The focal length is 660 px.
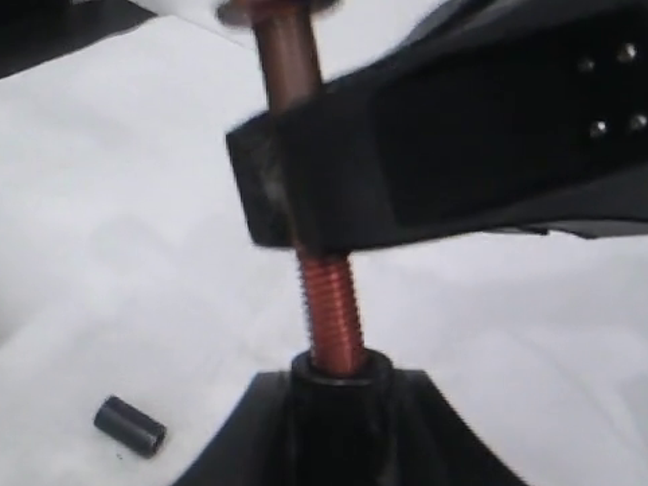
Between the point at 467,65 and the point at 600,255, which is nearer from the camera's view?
the point at 467,65

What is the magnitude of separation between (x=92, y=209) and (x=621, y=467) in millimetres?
391

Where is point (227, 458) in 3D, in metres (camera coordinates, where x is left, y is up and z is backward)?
(0.012, -0.028, -0.087)

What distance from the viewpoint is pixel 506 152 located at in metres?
0.095

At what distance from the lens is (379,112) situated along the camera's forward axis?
93 millimetres

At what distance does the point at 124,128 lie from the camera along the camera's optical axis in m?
0.559

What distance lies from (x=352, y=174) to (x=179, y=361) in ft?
1.049

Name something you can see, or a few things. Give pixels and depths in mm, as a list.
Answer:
- loose sleeve [128,426]: 337 mm
- copper bolt [282,22]: 94 mm

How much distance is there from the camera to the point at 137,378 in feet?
1.227

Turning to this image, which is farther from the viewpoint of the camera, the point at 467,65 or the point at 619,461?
the point at 619,461

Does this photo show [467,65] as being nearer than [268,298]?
Yes

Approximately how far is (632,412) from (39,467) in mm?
377

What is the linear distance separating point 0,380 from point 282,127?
0.314m

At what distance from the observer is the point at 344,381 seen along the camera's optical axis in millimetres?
99

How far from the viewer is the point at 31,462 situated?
32.2 cm

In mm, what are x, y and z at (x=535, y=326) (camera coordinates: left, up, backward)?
(-162, -64, -509)

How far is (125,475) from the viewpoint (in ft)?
1.082

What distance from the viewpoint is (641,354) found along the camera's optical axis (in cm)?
51.7
